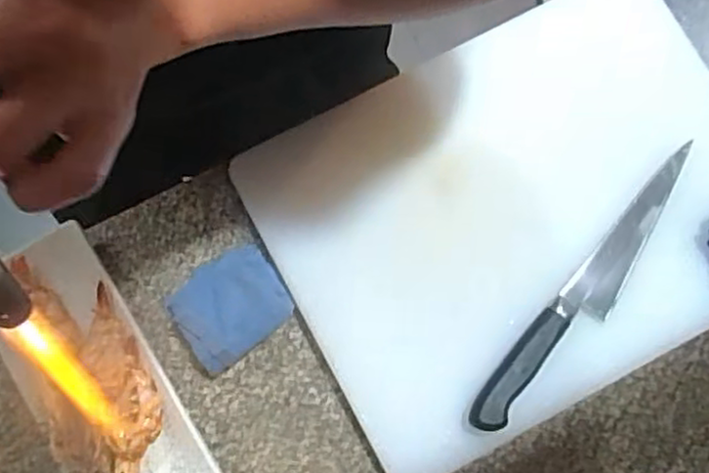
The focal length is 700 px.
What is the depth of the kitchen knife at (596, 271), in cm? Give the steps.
Edges: (691, 148), (468, 423)
Real size across the line of sight ≈ 27.0 cm
Apparent size = √((691 - 468)² + (423 - 148)²) = 354 px
Depth = focal length · real size / apparent size = 700 · 27.0 / 354 = 53.4 cm
